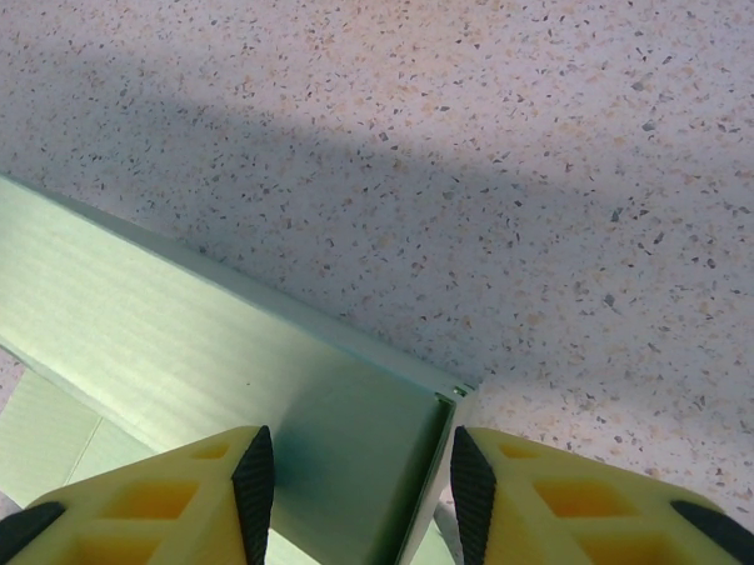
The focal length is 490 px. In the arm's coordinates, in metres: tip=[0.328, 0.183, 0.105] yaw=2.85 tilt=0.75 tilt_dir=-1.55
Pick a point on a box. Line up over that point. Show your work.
Box: at (141, 328)
Spot straight below the gripper: (363, 451)
Offset right in the image ≈ -0.048 m
Offset up in the image ≈ 0.025 m
Image right, in the arm's axes = (cos(yaw), sin(yaw)) = (cos(2.85), sin(2.85)) = (-0.958, 0.287)
Image up, in the arm's axes = (-sin(yaw), cos(yaw)) = (-0.287, -0.958)
Move = offset right × image right + offset up × image up = -0.048 × (-0.958, 0.287) + 0.025 × (-0.287, -0.958) = (0.039, -0.038) m
Target = tip + move = (0.328, 0.183) + (0.039, -0.038) = (0.367, 0.145) m
Distance to move = √(0.039² + (-0.038)²) = 0.054 m
Lined up already (within 0.02 m)? 0.054 ≥ 0.02, so no
